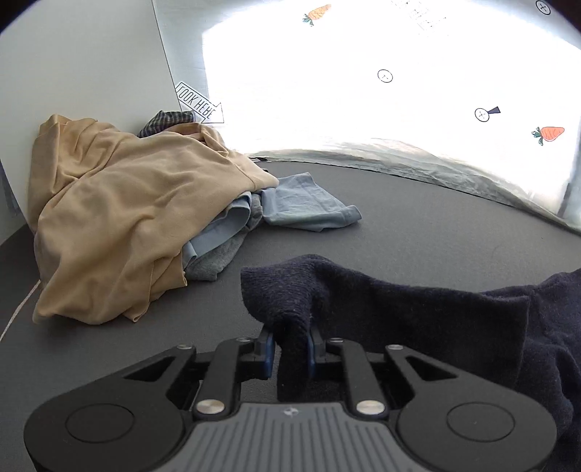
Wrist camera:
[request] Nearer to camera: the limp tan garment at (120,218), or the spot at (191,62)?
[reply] limp tan garment at (120,218)
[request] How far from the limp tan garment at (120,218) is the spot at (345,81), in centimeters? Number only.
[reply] 46
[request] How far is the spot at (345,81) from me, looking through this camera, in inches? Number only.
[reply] 17
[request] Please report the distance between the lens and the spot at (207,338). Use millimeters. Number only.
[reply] 238
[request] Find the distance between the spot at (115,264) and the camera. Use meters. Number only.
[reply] 0.25
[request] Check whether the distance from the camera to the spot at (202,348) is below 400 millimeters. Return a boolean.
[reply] True
